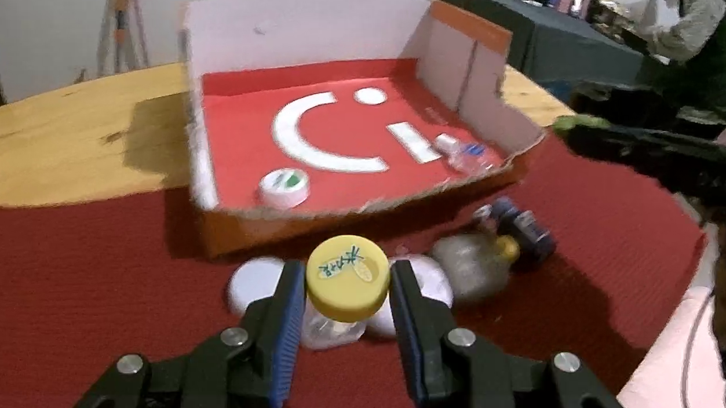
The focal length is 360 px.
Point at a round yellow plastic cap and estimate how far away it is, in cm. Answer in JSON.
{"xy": [347, 269], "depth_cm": 11.8}
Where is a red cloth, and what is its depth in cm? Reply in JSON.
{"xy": [55, 292], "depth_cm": 16.5}
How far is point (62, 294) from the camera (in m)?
0.166
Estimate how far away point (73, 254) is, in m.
0.190
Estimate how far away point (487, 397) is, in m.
0.057
